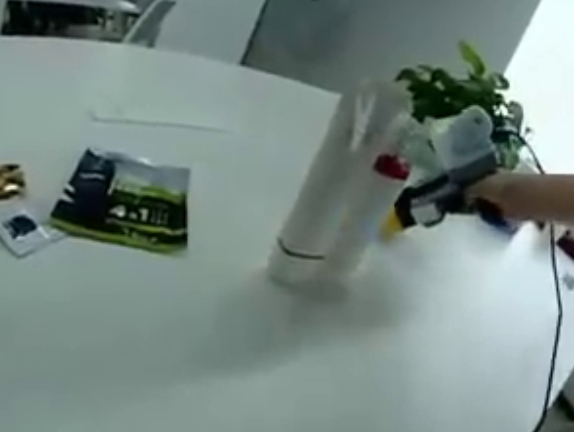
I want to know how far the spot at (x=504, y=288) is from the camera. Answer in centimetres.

59.2 cm

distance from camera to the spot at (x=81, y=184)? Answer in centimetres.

34.7 cm

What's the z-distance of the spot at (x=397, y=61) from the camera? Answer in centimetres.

282.3 cm

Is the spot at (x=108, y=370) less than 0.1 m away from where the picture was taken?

No

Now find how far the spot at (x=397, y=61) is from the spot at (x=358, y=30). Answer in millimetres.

460 mm

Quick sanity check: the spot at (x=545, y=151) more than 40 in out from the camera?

Yes

